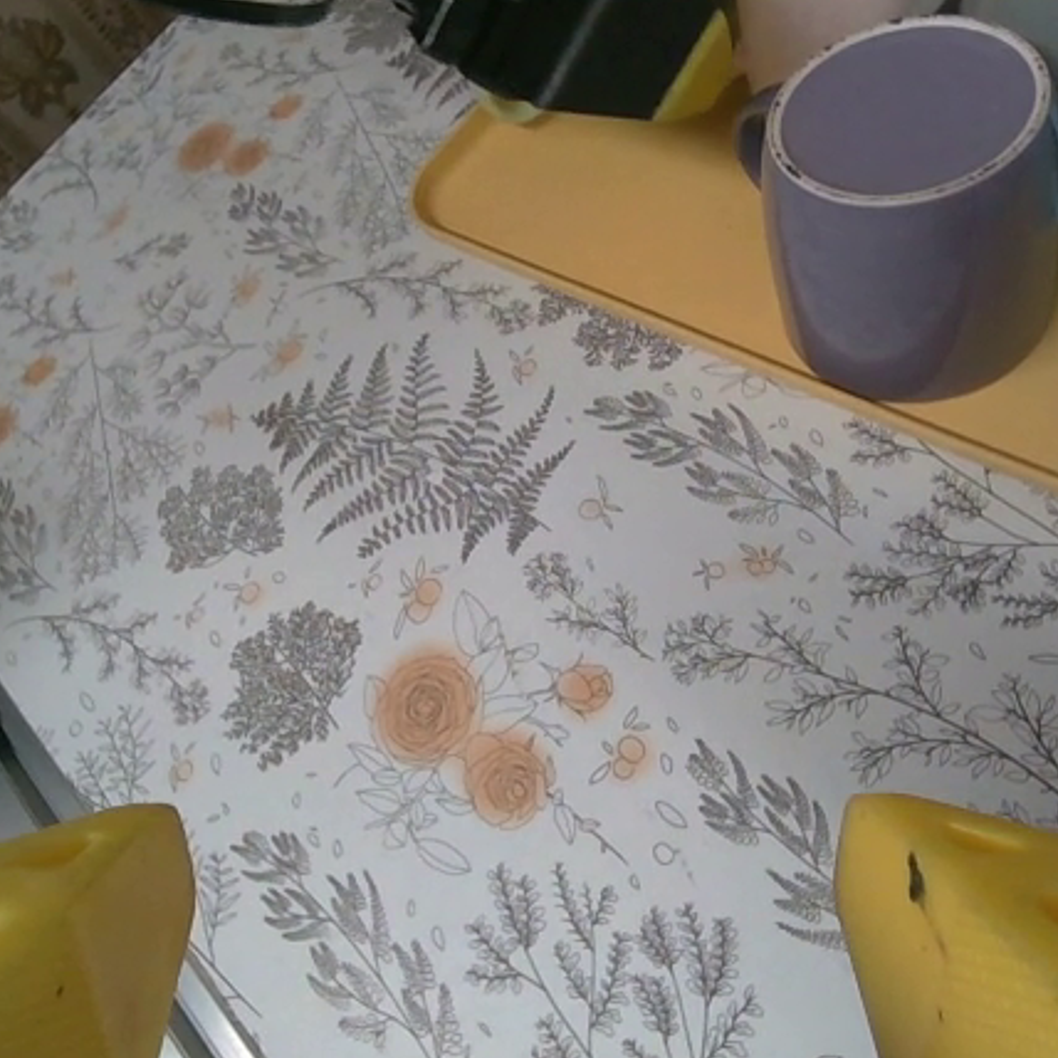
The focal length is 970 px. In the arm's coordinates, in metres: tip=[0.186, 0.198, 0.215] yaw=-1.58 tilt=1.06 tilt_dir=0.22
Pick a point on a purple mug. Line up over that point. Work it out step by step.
Purple mug: at (913, 206)
Where the gripper would land: (799, 997)
Offset right in the picture: about 0.072 m
Offset up in the picture: about 0.174 m
Picture right, in the arm's axes = (cos(yaw), sin(yaw)) = (cos(-1.58), sin(-1.58)) = (-0.009, -1.000)
Picture up, in the arm's axes = (-sin(yaw), cos(yaw)) = (1.000, -0.009)
Move = offset right * picture right + offset up * picture up = 0.072 * (-0.009, -1.000) + 0.174 * (1.000, -0.009) = (0.173, -0.074) m
New position = tip + move = (0.186, 0.198) + (0.173, -0.074) = (0.359, 0.124) m
Distance to move = sqrt(0.173^2 + (-0.074)^2) = 0.188 m
Lined up before moving (within 0.02 m)? 0.188 >= 0.02, so no
